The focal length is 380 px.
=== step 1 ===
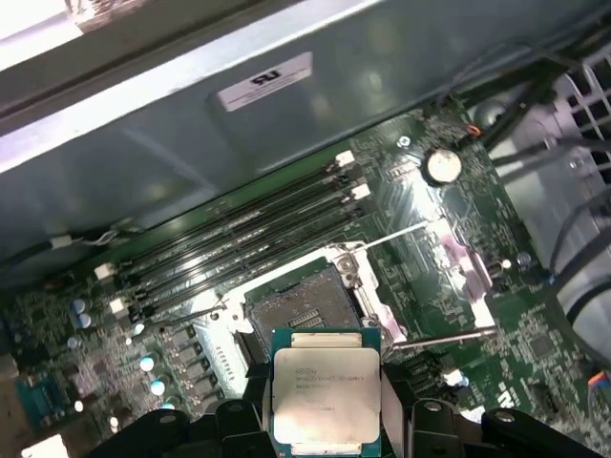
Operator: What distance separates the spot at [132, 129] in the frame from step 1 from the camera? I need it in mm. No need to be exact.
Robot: The depth is 107 mm.
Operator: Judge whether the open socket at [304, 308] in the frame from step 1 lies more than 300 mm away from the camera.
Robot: No.
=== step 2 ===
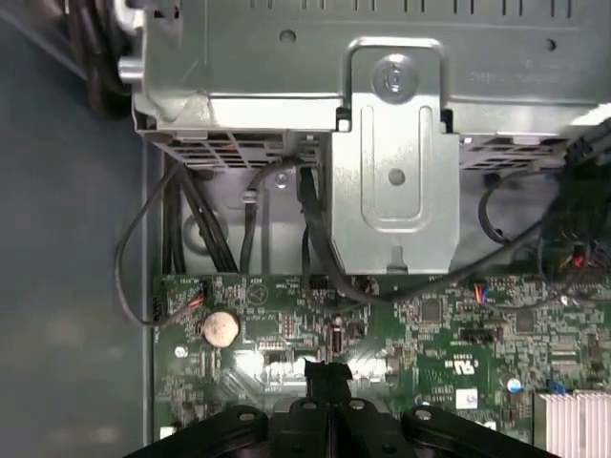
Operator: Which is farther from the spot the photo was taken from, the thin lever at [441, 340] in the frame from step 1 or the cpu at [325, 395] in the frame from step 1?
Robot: I'd go with the thin lever.
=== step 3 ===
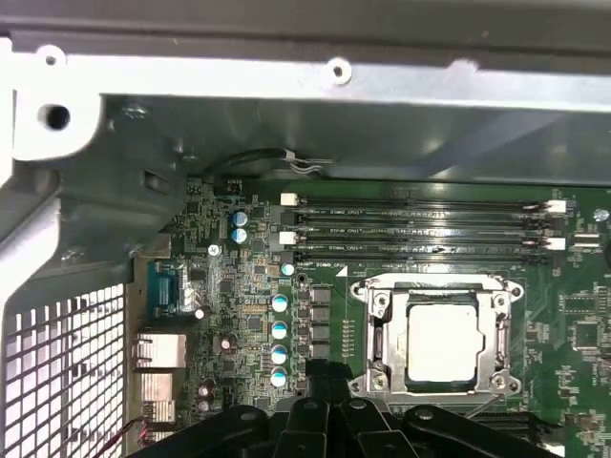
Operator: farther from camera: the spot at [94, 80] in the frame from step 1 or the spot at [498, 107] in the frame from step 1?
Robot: The farther one is the spot at [498, 107] in the frame from step 1.
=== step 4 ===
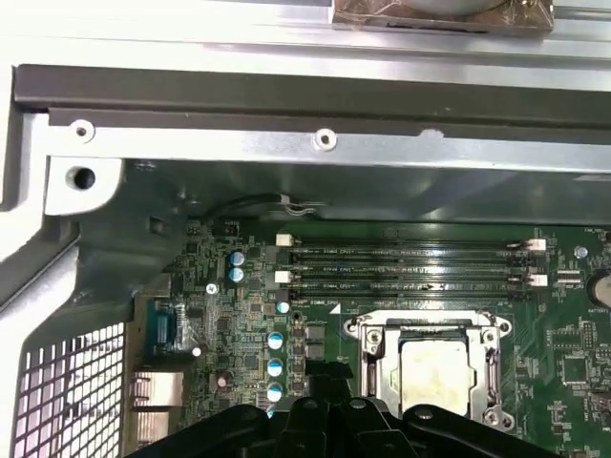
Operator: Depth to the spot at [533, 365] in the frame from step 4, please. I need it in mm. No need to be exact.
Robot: About 231 mm from the camera.
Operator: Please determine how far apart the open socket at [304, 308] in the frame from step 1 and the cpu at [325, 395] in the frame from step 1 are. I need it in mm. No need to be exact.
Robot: Around 74 mm, point to point.
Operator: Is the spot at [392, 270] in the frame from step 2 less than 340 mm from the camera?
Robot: Yes.
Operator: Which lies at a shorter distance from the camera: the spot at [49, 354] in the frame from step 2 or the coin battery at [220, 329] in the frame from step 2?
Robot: The spot at [49, 354] in the frame from step 2, it seems.
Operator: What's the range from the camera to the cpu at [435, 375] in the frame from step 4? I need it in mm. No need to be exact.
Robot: Looks like 219 mm.
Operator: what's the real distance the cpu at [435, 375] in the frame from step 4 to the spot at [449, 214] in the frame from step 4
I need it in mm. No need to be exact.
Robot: Straight line: 94 mm.
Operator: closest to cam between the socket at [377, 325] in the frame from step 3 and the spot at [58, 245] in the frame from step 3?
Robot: The spot at [58, 245] in the frame from step 3 is in front.
